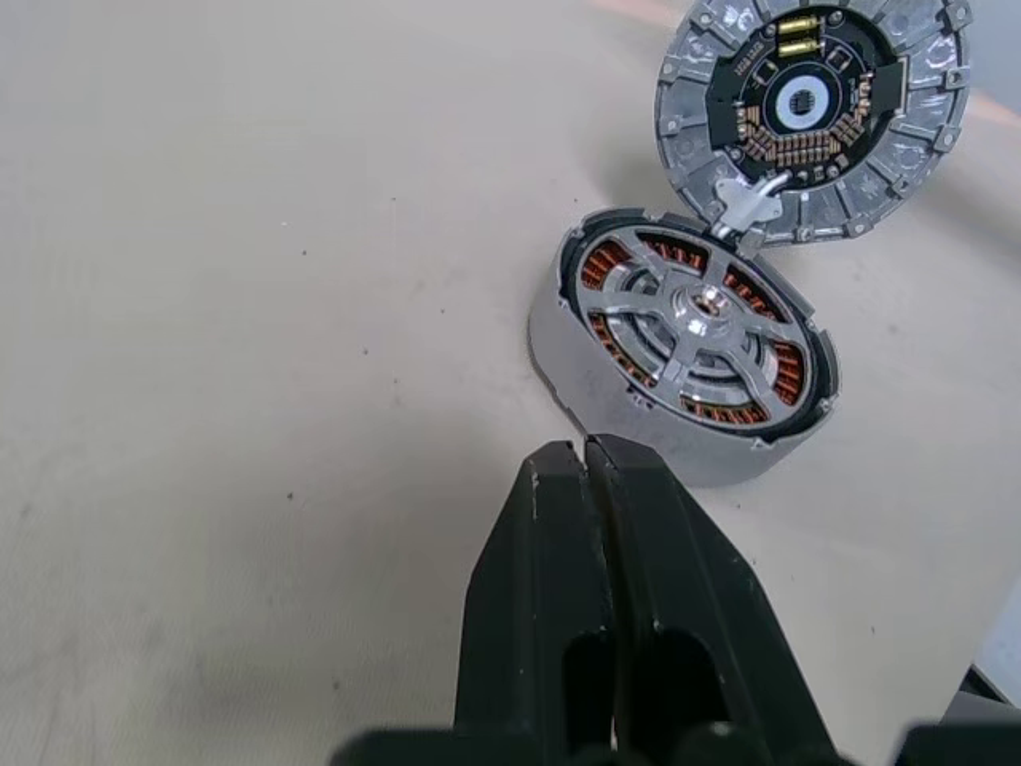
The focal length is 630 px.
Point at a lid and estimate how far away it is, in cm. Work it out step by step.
Position in the image: (806, 112)
Endpoints: (658, 127), (959, 127)
Size in the image = 959 − 658 = 301 px
Physical size ≈ 8.3 cm
Distance from the camera = focal length × physical size / size in the image = 630 × 8.3 / 301 = 17.4 cm
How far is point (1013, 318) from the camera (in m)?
0.30
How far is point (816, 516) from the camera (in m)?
0.18
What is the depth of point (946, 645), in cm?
16.5
